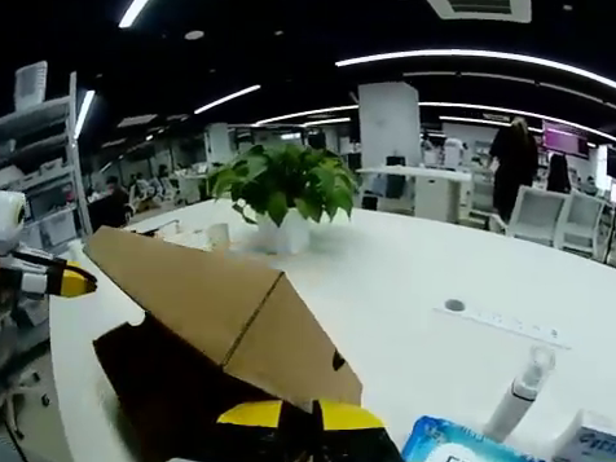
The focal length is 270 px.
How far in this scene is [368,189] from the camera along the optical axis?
15.258ft

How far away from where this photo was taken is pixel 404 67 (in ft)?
14.61

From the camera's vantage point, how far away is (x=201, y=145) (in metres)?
6.15

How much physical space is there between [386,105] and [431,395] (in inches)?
231.17

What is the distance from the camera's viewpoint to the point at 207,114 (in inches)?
235.12

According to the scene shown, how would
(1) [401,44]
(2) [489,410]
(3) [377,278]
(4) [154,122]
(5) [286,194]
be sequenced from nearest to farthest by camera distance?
(2) [489,410]
(3) [377,278]
(5) [286,194]
(1) [401,44]
(4) [154,122]

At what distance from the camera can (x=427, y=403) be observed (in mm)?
250

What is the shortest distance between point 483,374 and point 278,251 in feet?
1.85

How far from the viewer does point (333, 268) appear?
62.9cm

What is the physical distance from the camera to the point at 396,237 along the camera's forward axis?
0.82 m

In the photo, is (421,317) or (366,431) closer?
(366,431)

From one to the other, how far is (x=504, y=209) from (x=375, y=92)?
13.390ft

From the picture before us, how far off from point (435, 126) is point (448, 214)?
3.85 metres

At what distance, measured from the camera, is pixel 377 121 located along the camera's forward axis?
210.04 inches

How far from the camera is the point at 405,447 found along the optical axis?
173 mm

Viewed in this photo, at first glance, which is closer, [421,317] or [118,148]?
[421,317]

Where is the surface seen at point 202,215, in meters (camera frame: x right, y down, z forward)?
(-0.539, -0.090, 1.339)

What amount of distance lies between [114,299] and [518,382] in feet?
2.47

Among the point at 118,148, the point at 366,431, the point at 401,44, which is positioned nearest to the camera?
the point at 366,431

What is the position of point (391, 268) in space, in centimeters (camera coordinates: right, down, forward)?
(19.4, 8.4, 61.0)

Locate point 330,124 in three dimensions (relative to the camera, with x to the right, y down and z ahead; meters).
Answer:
(0.532, -2.481, 6.029)

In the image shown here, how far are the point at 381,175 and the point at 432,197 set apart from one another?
1776 millimetres

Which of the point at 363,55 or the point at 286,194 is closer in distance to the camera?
the point at 286,194
